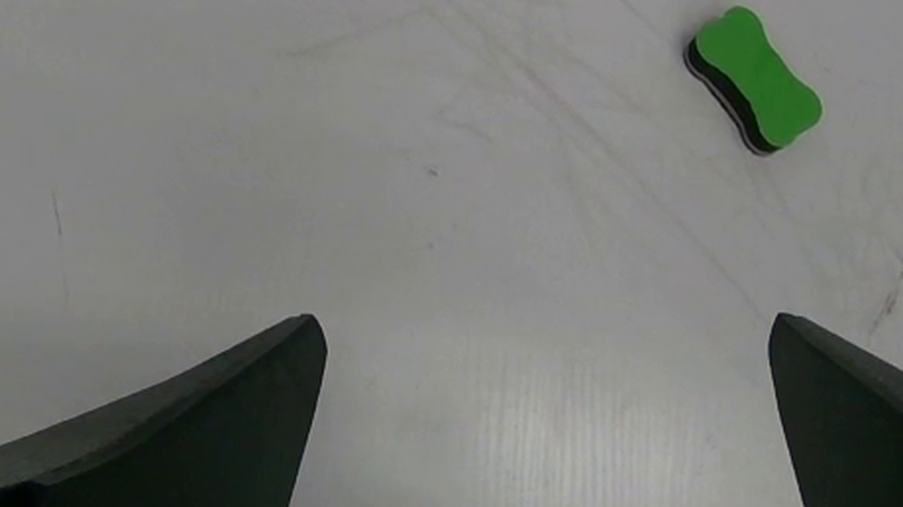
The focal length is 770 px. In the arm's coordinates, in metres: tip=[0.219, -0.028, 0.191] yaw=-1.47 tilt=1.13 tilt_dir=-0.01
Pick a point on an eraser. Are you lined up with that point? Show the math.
Eraser: at (754, 81)
Where the gripper would land, going straight down: (445, 384)
Gap right in the picture ~ 0.147 m
Gap up in the picture ~ 0.149 m
Picture right, in the arm's axes = (cos(yaw), sin(yaw)) = (cos(-1.47), sin(-1.47)) = (0.101, -0.995)
Picture up, in the arm's axes = (-sin(yaw), cos(yaw)) = (0.995, 0.101)
Move = gap right * picture right + gap up * picture up = 0.147 * (0.101, -0.995) + 0.149 * (0.995, 0.101) = (0.163, -0.131) m
Goal = tip + move = (0.219, -0.028) + (0.163, -0.131) = (0.382, -0.159) m
Length of the move = sqrt(0.163**2 + (-0.131)**2) = 0.209 m
Lined up (within 0.02 m)? 0.209 >= 0.02, so no
